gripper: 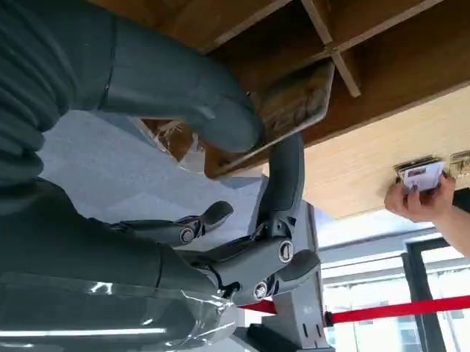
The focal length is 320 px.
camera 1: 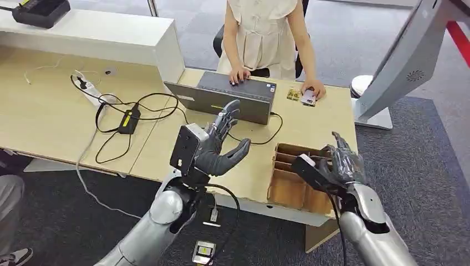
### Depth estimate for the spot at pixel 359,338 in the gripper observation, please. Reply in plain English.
I'd estimate 346 cm.

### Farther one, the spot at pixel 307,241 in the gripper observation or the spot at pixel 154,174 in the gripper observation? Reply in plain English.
The spot at pixel 154,174 in the gripper observation is further.

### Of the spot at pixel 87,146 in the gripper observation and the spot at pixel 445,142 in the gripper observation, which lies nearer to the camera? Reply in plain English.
Closer: the spot at pixel 445,142 in the gripper observation

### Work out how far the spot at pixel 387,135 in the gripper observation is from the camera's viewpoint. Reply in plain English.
That's 38 cm.

